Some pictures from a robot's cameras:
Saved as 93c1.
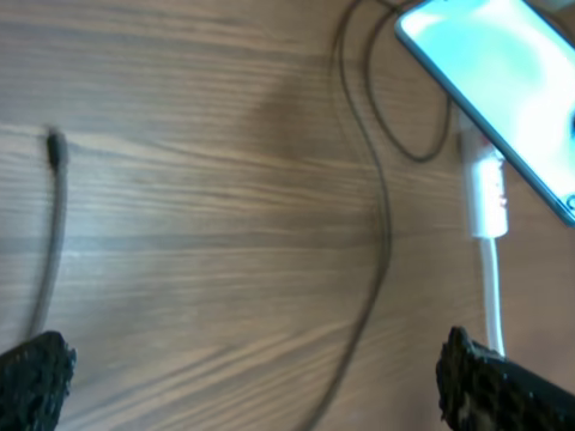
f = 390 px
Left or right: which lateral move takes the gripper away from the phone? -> left
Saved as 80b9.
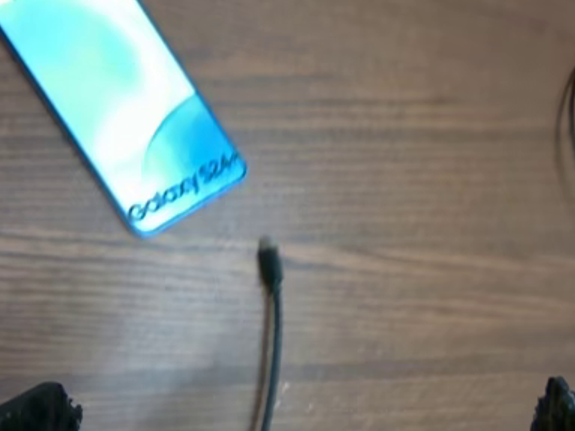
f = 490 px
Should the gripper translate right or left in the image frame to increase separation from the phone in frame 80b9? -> right
